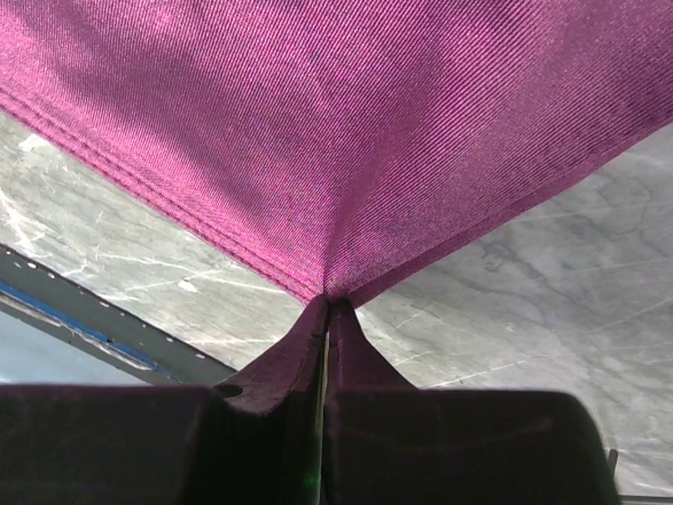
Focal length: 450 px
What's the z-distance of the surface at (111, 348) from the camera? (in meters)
~0.311 meters
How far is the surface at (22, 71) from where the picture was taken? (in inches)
~4.9 inches
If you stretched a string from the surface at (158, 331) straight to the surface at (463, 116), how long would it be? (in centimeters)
~23.1 centimeters
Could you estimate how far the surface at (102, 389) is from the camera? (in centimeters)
~3.5 centimeters
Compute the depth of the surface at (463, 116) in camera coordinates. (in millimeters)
~92 millimeters
